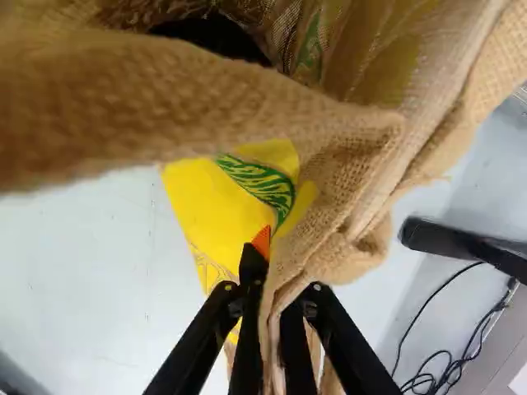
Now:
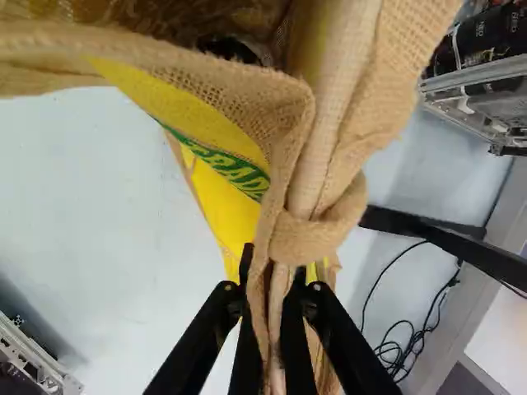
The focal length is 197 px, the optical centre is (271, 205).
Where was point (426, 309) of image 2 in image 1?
[467, 337]
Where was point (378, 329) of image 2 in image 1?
[414, 361]
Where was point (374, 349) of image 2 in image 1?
[406, 382]
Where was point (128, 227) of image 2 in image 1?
[108, 254]
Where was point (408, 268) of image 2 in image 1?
[455, 294]
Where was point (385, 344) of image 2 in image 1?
[420, 376]
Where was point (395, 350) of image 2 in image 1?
[429, 382]
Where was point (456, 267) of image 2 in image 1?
[506, 289]
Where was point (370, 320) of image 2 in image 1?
[407, 352]
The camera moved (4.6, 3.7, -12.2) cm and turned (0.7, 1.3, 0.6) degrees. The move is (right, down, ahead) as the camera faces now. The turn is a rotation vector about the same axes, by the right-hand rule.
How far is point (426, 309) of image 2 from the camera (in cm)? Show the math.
In image 1: (467, 337)
Lens distortion: too large to triangulate
Depth ≈ 80.7 cm
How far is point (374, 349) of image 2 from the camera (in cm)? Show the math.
In image 1: (406, 382)
Lens distortion: too large to triangulate
Depth ≈ 79.3 cm
